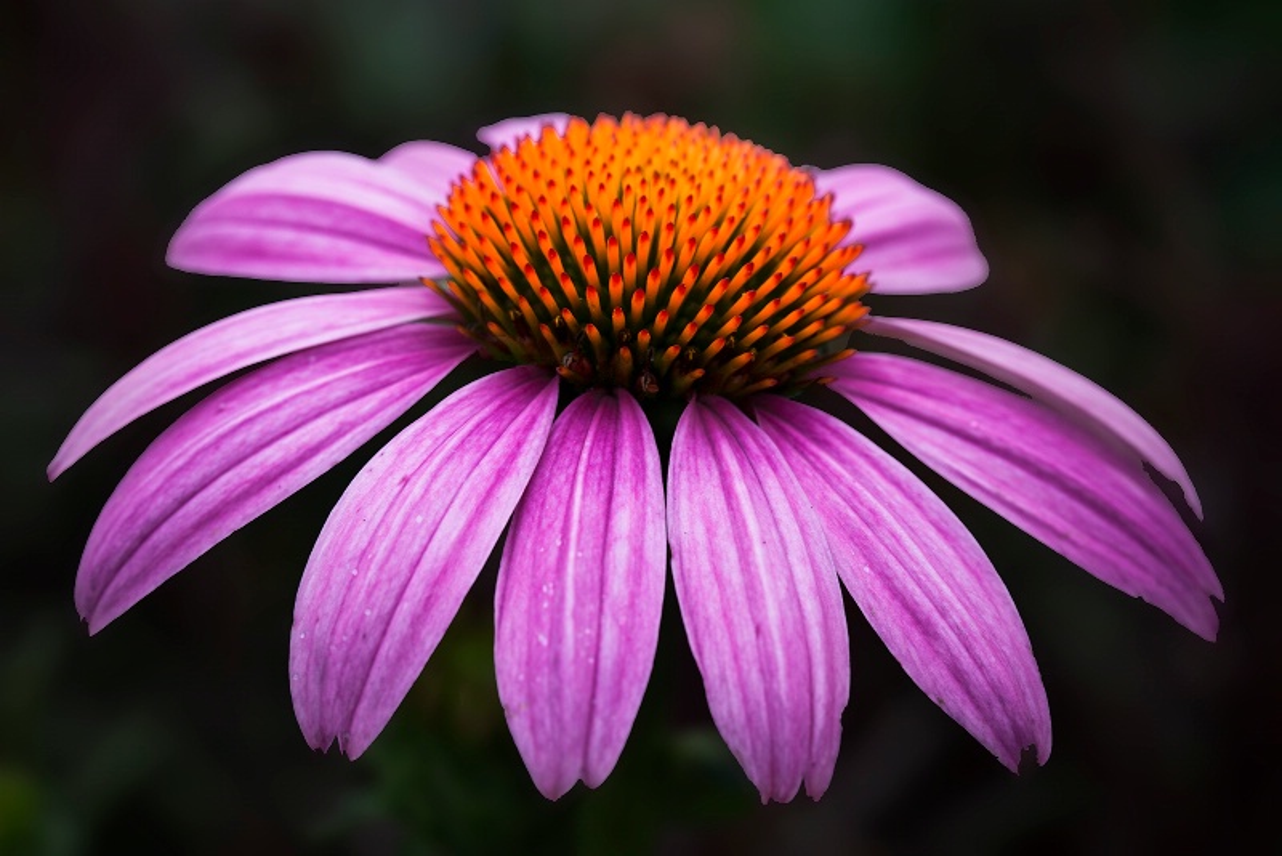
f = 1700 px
Query: What's the distance to the purple coneflower flower head from the camera position? (Unit: centimetres) Return JSON.
Result: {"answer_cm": 12.2}
Query: How far off is the surface at column 628, row 674 from the purple coneflower flower head at column 579, row 444? (Unit: centimetres) Return JSON.
Result: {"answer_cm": 2.1}
Query: Can you tell how far the surface at column 834, row 520 is from the camera? (Unit: centimetres) Return JSON.
Result: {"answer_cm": 12.2}
Query: Can you tell how far the surface at column 798, row 214 is from the camera? (Unit: centimetres) Return JSON.
Result: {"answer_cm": 14.1}
Query: Can you tell how far the surface at column 194, row 682 is from the camera? (Unit: centimetres) Return JSON.
Result: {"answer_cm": 17.9}
